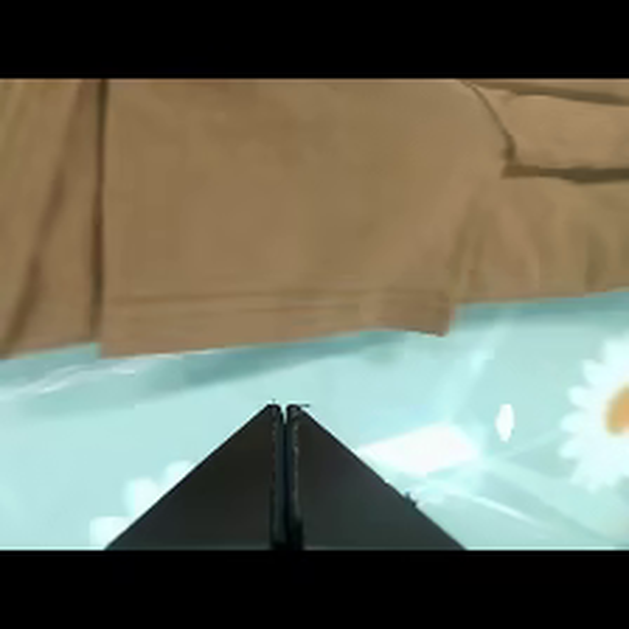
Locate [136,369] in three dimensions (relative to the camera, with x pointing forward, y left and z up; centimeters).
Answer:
(29.3, 6.8, -1.9)

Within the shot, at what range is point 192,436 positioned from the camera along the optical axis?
1.028 ft

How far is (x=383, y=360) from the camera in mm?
357

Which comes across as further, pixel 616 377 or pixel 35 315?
pixel 616 377

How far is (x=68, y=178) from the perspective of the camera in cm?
26.3

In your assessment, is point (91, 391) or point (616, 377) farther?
point (616, 377)

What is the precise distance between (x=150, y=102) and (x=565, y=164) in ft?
0.79

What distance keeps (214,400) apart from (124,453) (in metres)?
0.05

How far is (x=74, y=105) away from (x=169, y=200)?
0.167 ft

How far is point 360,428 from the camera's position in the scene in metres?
0.36

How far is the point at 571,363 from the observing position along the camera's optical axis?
0.43 m

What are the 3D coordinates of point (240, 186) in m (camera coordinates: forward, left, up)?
(0.292, 0.023, 0.060)

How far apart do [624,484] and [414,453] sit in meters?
0.20

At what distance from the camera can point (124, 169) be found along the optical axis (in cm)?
26.9

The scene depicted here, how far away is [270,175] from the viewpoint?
29.8cm

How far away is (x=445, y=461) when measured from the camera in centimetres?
39.5

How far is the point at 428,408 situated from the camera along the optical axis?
1.244ft

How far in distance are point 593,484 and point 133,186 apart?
37.6cm

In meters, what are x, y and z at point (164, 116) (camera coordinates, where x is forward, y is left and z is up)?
(0.272, 0.052, 0.084)

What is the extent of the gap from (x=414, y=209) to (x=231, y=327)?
0.366 ft
